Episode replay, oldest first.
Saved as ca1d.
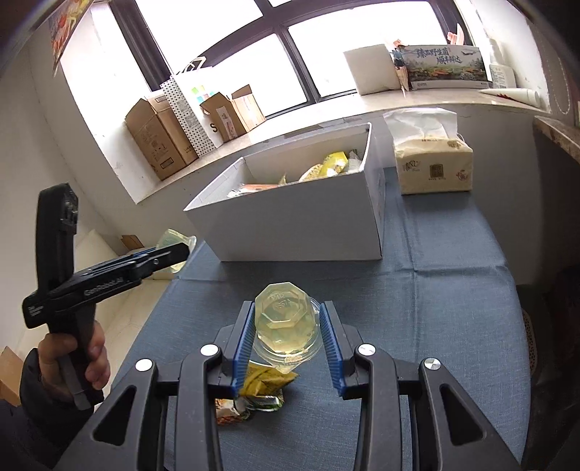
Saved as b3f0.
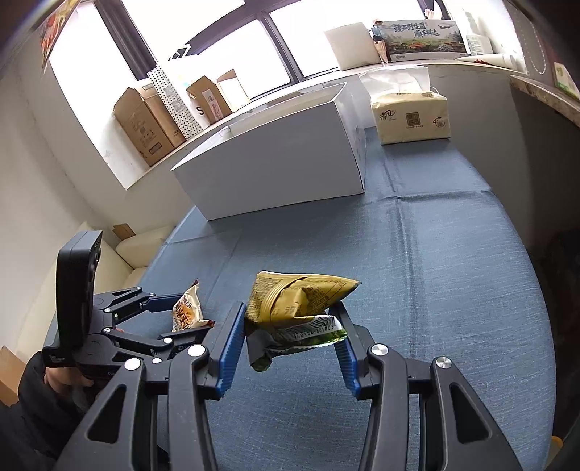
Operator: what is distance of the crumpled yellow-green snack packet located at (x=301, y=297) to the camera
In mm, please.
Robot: around 99 millimetres
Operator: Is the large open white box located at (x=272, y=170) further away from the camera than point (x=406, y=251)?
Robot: yes
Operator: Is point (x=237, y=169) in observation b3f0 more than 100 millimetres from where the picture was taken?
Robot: yes
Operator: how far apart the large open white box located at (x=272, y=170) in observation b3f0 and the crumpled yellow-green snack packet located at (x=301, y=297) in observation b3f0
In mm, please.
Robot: around 219 millimetres
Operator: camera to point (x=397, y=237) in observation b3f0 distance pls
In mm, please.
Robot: around 193 millimetres
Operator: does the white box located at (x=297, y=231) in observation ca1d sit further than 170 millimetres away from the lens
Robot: yes
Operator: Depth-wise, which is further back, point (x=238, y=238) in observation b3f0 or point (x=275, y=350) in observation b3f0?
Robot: point (x=238, y=238) in observation b3f0
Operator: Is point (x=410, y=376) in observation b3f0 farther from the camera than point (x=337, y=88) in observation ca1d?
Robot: no
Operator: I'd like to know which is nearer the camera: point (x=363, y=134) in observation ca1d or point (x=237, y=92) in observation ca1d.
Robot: point (x=363, y=134) in observation ca1d
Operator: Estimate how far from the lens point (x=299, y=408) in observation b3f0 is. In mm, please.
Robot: around 128 millimetres
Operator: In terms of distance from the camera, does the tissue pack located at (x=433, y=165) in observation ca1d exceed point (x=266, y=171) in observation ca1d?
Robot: no
